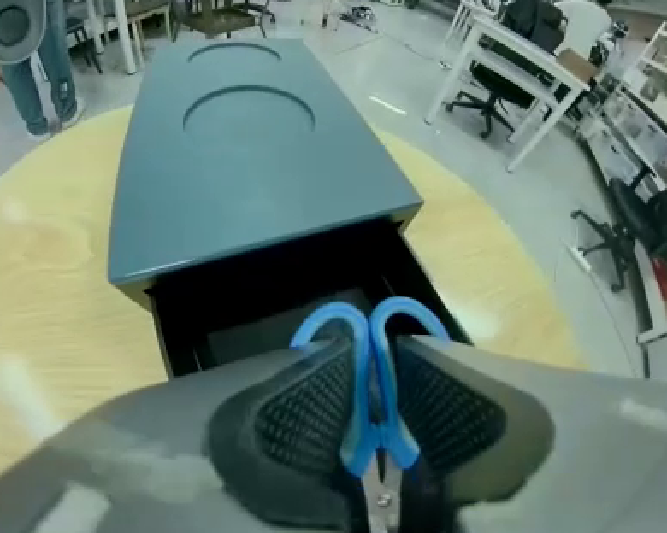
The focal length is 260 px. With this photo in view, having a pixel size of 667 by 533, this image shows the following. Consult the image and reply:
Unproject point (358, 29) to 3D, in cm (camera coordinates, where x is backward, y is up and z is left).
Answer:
(-226.7, 281.0, -22.7)

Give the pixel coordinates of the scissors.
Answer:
[370,369]

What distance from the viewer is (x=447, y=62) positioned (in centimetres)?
228.0

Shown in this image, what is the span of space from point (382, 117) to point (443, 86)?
1.511 feet

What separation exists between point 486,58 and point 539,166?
3.502ft

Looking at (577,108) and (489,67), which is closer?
(489,67)

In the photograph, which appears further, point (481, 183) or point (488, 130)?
point (488, 130)

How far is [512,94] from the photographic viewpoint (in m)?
1.262

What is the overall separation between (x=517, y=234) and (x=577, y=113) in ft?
11.880

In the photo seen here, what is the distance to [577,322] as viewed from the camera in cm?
106.3

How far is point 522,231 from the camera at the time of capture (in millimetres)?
1262

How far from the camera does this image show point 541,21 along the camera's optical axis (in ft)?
3.196

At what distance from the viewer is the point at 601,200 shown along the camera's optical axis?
1660 millimetres

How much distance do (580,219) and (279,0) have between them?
448.5 centimetres

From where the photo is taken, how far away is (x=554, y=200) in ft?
4.833

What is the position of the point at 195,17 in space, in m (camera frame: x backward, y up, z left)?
(-1.067, 1.477, 0.937)

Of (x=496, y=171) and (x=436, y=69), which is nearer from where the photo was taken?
(x=496, y=171)

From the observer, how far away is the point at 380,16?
2.775 meters
